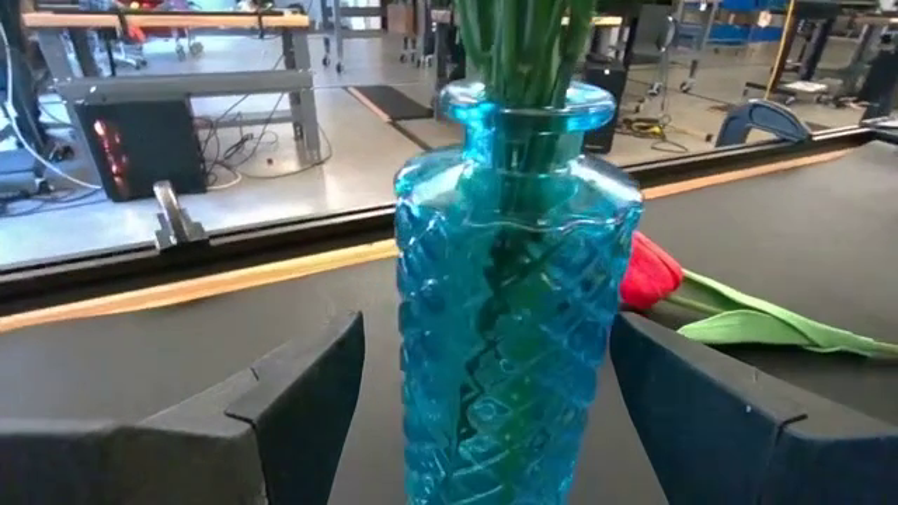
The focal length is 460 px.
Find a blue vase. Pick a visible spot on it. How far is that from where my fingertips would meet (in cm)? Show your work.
Where the fingertips would meet: at (494, 335), depth ≈ 11.0 cm
Blue vase: at (508, 286), depth ≈ 9.3 cm
Forward = object depth - fingertip depth = 9.3 - 11.0 = -1.7 cm
Right of the fingertips ≈ 0.1 cm
Down from the fingertips ≈ -1.3 cm
Straight-line distance = √(forward² + right² + down²) = √((-1.7)² + 0.1² + (-1.3)²) = 2.1 cm
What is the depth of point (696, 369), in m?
0.075
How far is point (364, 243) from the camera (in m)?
0.307
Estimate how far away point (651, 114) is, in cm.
417.4
